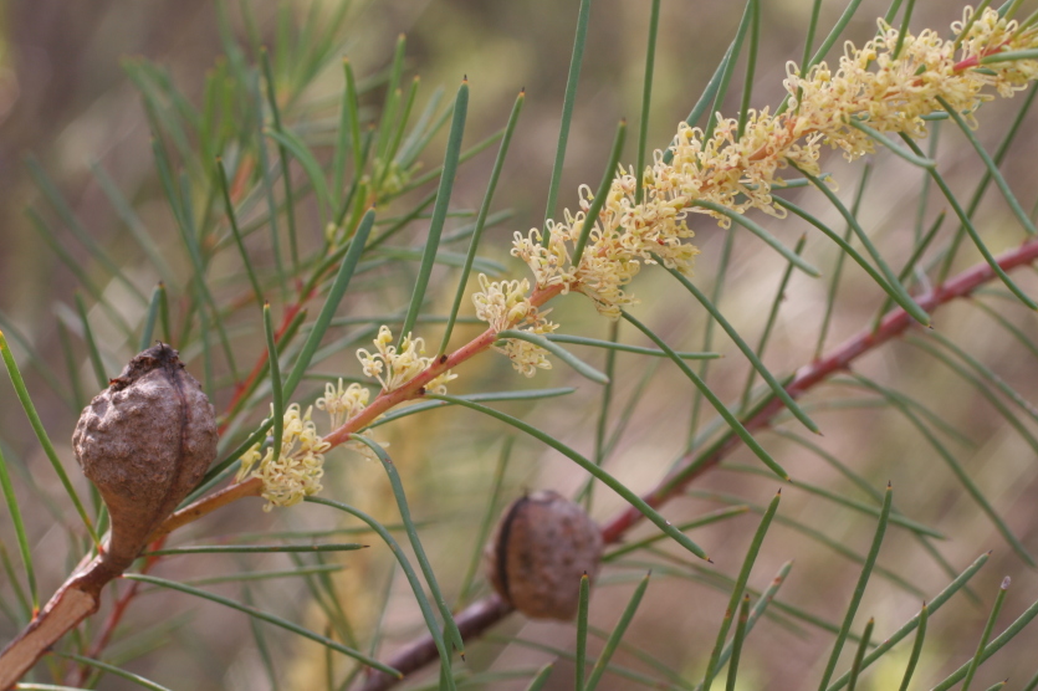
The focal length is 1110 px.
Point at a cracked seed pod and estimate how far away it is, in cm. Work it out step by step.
Location: (144, 445)
Opposite edges: (118, 566), (167, 347)
Size in pixels = √((167 - 118)² + (566 - 347)²) = 224 px
True size ≈ 2.5 cm
Distance = focal length × true size / size in pixels = 1110 × 2.5 / 224 = 12.4 cm
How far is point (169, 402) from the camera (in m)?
0.12
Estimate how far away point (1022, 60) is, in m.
0.13
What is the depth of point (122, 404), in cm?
12.4
